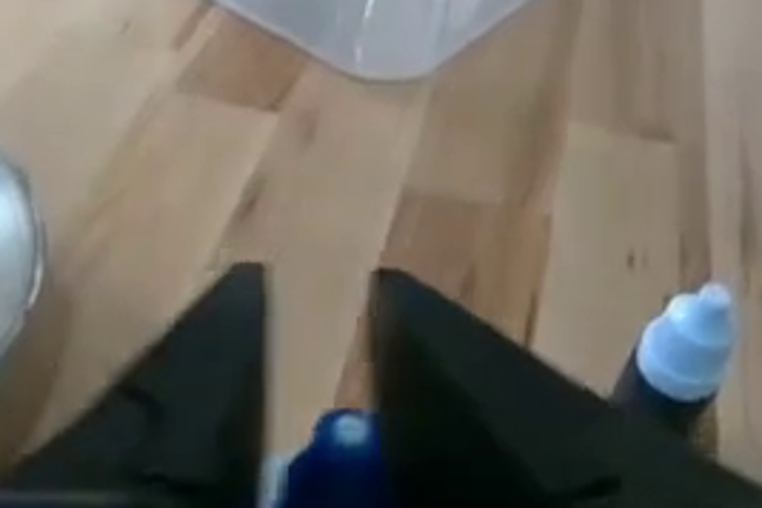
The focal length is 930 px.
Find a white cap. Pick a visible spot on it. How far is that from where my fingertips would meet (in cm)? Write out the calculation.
Where the fingertips would meet: pixel (335, 316), depth ≈ 11.0 cm
White cap: pixel (689, 335), depth ≈ 19.4 cm
Ahead = object depth − fingertip depth = 19.4 − 11.0 = 8.4 cm
Right of the fingertips ≈ 8.3 cm
Down from the fingertips ≈ 1.9 cm
Total distance = √(ahead² + right² + down²) = √(8.4² + 8.3² + 1.9²) = 12.0 cm
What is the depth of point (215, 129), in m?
0.304
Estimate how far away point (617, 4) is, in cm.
36.4
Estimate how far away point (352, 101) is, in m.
0.317
